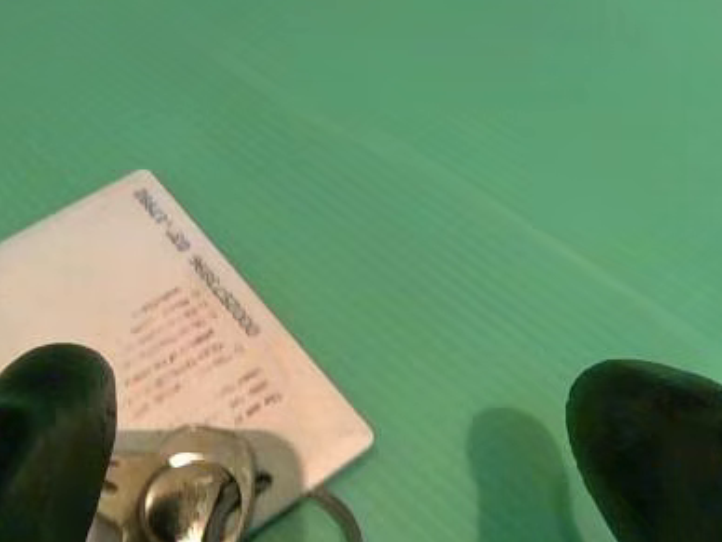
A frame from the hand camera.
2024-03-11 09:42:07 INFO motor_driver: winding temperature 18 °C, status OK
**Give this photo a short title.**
Card and metal clip on green

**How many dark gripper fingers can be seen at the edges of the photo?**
Two fingers.

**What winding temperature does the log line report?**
The log line reports a winding temperature of 18 °C.

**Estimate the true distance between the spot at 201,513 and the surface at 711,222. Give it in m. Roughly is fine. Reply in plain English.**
In the real scene, the spot at 201,513 and the surface at 711,222 are separated by 0.12 metres, point to point.

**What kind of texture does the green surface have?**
The green surface has fine parallel lines or ridges running across it.

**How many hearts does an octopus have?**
An octopus has three hearts.

